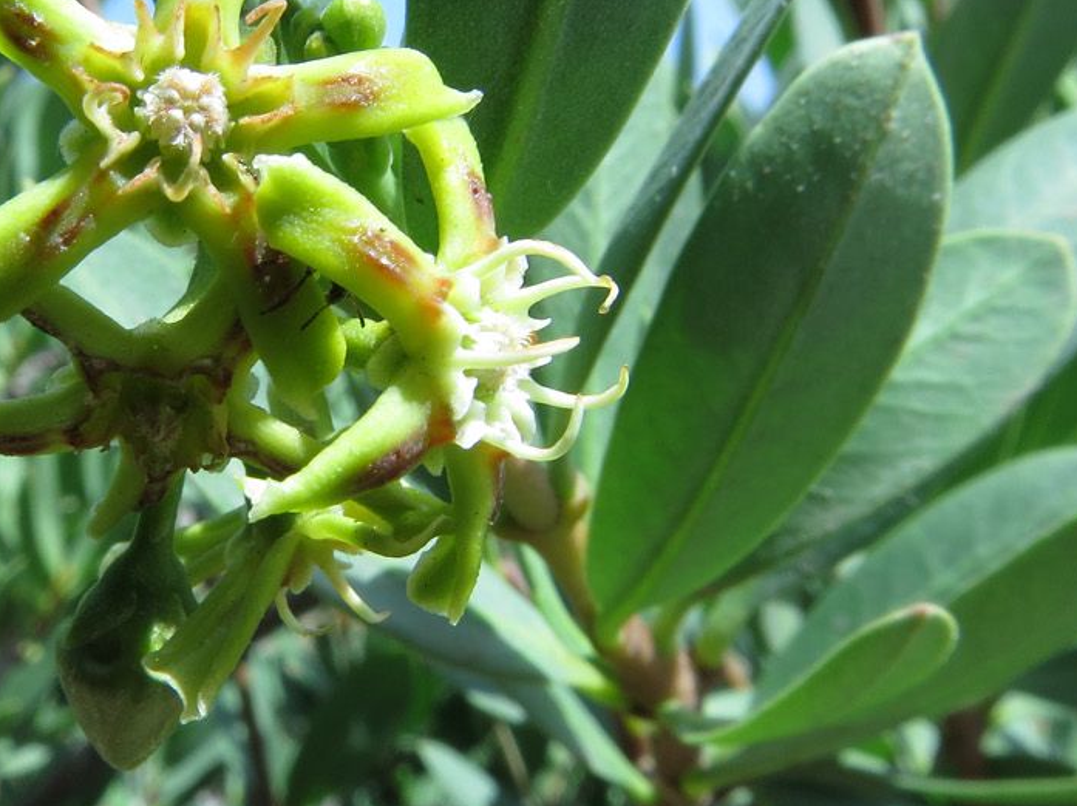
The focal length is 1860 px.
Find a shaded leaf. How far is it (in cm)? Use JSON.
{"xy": [773, 326], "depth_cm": 12.3}
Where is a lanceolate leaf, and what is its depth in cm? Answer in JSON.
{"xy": [734, 73], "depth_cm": 10.7}
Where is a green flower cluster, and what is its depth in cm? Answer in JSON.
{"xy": [248, 314], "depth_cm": 9.4}
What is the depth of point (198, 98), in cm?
9.1
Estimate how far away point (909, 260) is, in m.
0.120
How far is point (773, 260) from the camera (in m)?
0.122
